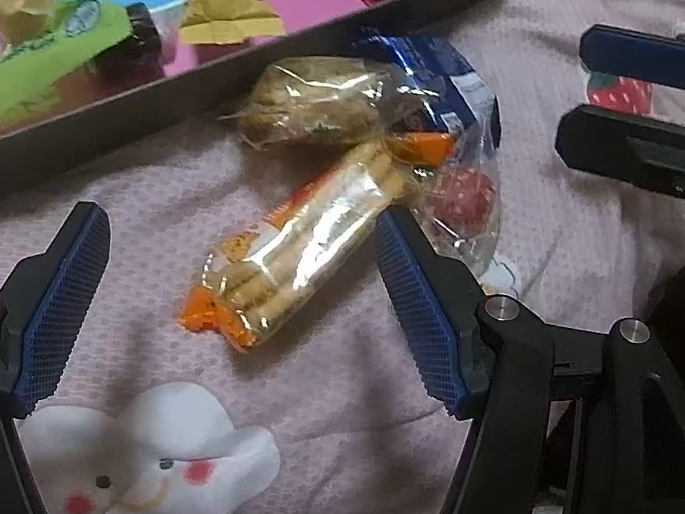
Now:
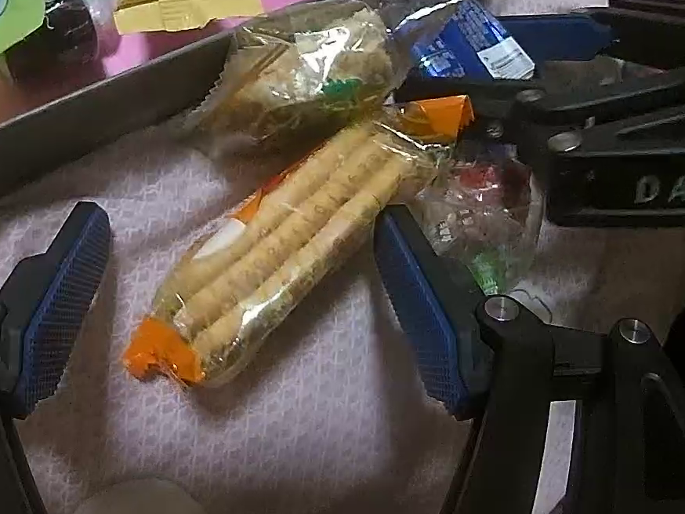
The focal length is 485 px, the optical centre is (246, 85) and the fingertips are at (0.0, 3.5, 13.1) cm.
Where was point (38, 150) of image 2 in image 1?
[111, 129]
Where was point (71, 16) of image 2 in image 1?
[144, 32]
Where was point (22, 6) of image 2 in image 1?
[110, 23]
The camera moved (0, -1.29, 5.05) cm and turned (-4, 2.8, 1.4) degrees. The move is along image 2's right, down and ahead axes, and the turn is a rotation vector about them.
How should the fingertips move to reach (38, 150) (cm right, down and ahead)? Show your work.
Same point in image 1: (111, 129)
Lens distortion: too large to triangulate
Depth by eye ~ 11.8 cm
Right of the camera ~ -5.4 cm
Down from the camera ~ 1.7 cm
Offset = (right, down, depth) - fingertips = (-5.4, 1.7, 11.8) - (0.0, 3.5, 13.1) = (-5.4, -1.8, -1.3) cm
Between the fingers? no
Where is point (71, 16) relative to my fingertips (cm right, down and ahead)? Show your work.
Same point in image 1: (144, 32)
Lens distortion: too large to triangulate
Depth by eye ~ 12.9 cm
Right of the camera ~ -4.9 cm
Down from the camera ~ -1.9 cm
Offset = (right, down, depth) - fingertips = (-4.9, -1.9, 12.9) - (0.0, 3.5, 13.1) = (-4.9, -5.4, -0.2) cm
Between the fingers? no
